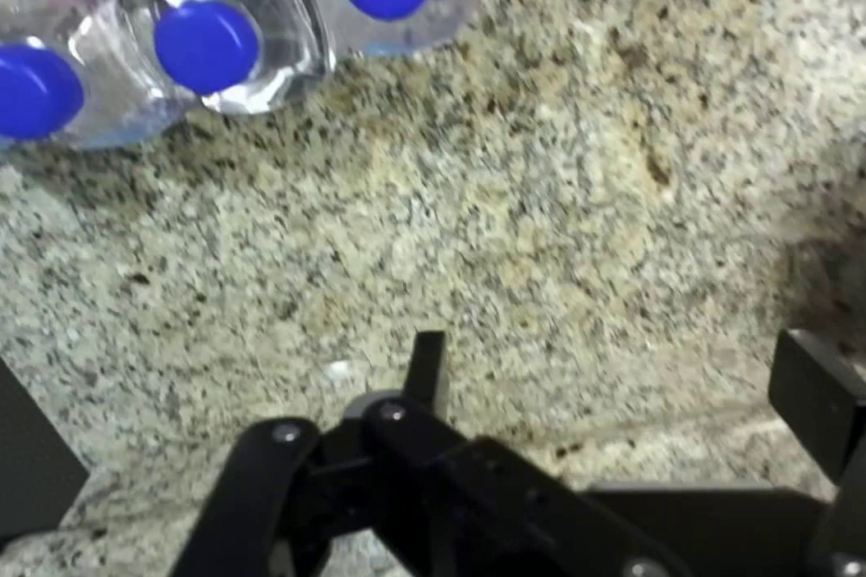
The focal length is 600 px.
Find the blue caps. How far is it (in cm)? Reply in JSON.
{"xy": [25, 89], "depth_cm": 19.7}
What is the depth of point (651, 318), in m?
0.50
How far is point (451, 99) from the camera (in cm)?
39.0
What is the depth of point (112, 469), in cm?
50.1
